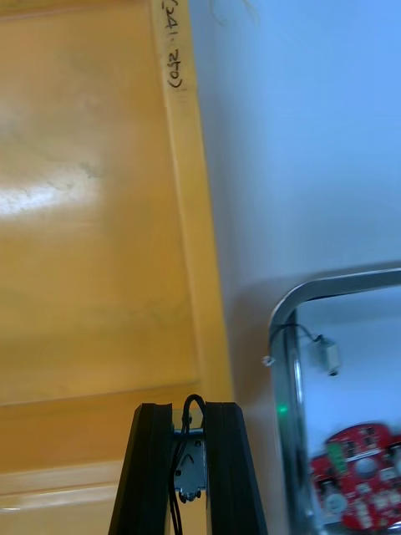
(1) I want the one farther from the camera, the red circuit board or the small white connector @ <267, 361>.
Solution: the red circuit board
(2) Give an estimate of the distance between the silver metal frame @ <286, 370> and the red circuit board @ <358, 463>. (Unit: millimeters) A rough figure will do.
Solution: 122 mm
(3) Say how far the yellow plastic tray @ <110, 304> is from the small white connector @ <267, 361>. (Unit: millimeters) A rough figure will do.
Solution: 119 mm
